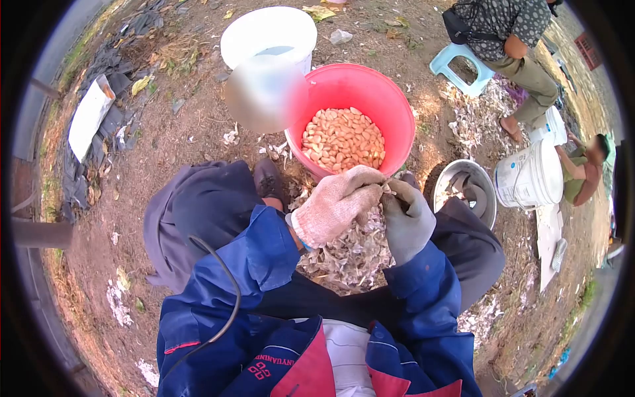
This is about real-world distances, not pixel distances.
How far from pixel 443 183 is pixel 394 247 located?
2.021 ft

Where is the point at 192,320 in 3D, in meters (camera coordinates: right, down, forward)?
(-0.178, 0.181, 0.200)

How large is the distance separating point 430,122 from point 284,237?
831mm

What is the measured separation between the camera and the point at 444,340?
0.235 meters

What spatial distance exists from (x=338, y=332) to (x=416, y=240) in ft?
0.671

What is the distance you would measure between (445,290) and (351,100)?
22.24 inches

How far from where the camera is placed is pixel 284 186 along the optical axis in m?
0.770

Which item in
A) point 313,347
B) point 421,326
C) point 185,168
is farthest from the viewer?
point 185,168

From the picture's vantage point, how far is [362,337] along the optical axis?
0.297m

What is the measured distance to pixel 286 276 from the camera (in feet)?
0.999

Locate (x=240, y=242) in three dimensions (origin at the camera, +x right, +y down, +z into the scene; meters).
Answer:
(-0.121, 0.079, 0.286)

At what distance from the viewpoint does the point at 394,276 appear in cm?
31.6

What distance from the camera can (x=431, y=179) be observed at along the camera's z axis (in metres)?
0.773

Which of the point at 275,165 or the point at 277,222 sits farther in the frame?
the point at 275,165

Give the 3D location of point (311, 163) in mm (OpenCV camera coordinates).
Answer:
(-18, -57, 428)

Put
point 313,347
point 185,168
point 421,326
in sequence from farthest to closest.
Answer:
point 185,168
point 421,326
point 313,347

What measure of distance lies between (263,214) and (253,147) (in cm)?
54.9

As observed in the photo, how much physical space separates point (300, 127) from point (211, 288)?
0.549m

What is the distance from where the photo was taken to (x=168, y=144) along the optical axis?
74.7 cm

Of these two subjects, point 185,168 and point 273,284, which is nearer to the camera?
point 273,284

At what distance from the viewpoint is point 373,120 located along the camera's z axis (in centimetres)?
63.3

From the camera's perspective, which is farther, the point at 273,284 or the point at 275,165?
the point at 275,165

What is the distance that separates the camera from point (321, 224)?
0.264m
